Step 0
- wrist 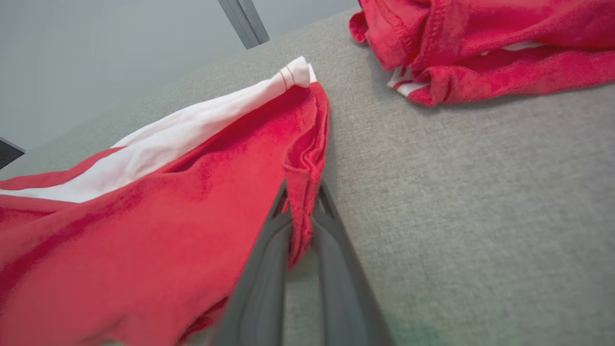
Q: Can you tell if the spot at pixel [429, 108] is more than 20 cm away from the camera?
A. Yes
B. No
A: B
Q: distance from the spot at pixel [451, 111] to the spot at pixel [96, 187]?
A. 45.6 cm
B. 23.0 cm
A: B
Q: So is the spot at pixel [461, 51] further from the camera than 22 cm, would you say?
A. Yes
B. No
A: B
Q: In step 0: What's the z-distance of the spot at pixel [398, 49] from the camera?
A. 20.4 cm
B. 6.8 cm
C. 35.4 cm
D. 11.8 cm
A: D
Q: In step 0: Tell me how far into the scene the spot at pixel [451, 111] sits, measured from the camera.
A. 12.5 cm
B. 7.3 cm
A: A
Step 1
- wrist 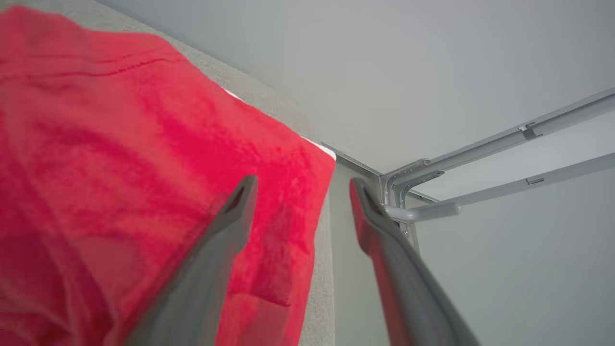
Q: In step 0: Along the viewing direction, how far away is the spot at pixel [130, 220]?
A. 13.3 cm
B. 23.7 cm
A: A
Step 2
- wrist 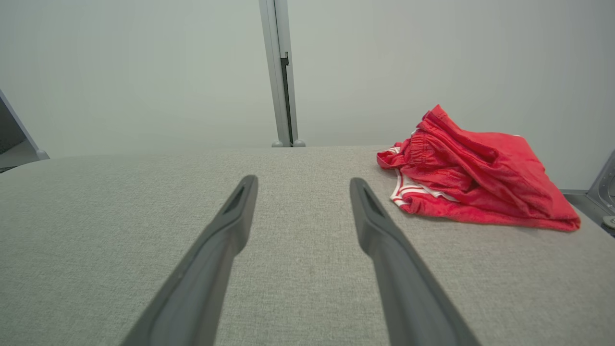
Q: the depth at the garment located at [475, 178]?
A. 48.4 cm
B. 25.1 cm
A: B
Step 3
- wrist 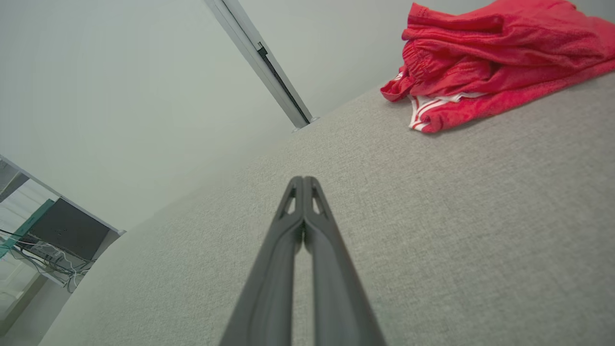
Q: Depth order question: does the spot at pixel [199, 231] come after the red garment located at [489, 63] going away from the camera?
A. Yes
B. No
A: A
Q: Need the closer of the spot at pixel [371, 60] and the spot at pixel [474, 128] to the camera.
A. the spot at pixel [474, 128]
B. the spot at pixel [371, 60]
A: A
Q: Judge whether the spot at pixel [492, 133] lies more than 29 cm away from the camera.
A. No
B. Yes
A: A
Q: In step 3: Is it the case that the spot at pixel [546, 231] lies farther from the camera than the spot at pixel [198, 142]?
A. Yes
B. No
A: B
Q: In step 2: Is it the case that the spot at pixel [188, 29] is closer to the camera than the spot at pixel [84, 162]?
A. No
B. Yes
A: A
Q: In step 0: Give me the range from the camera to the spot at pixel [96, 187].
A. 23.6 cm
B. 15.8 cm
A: B
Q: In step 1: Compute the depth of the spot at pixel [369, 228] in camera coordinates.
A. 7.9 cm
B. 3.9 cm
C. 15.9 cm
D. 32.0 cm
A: A
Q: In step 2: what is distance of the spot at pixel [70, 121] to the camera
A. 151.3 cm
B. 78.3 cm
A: B
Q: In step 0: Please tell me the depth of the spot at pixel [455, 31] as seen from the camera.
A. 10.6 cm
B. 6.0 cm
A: A
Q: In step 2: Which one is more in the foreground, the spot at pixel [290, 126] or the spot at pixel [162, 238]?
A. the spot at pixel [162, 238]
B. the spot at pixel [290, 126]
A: A
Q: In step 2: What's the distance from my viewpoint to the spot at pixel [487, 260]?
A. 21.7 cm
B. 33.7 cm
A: A
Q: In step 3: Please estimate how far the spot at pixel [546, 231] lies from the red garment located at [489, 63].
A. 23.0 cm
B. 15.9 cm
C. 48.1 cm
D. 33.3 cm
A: B
